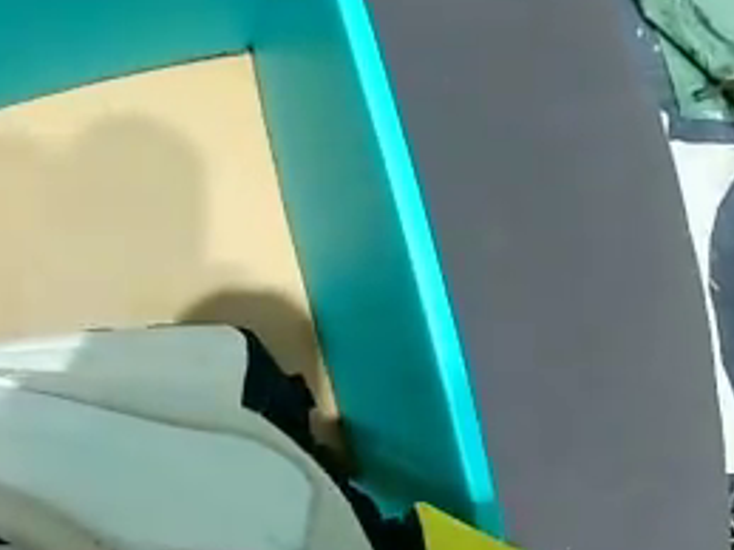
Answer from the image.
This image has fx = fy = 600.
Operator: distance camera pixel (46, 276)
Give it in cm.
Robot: 25.5 cm.
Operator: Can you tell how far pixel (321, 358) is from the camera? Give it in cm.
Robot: 29.1 cm.
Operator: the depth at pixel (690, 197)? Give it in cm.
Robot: 83.9 cm.
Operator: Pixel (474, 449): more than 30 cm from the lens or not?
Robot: No.
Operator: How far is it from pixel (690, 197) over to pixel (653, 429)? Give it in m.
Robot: 0.619 m.
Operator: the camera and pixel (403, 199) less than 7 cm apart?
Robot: No.
